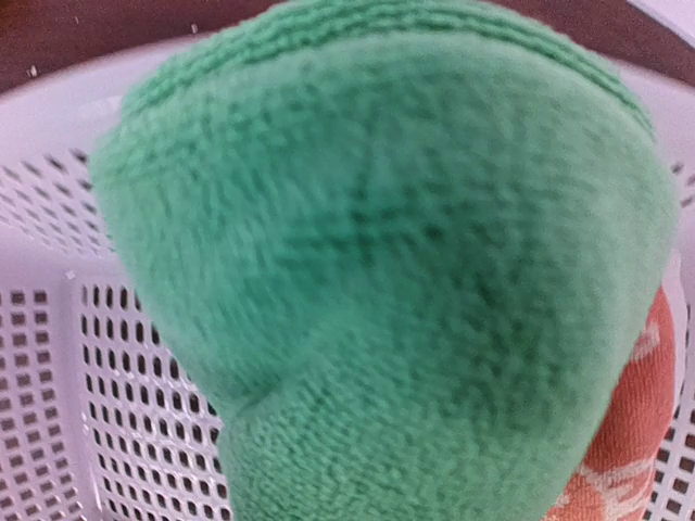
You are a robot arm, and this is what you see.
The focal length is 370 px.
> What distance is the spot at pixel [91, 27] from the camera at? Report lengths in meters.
0.17 meters.
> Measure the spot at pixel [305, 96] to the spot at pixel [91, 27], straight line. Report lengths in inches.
It's about 10 inches.
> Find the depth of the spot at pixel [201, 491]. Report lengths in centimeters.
I'd say 15 centimeters.
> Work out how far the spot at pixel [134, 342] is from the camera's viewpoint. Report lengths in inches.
Looks like 6 inches.
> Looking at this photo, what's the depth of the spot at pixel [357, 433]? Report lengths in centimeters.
Roughly 5 centimeters.
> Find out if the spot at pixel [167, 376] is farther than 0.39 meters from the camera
No
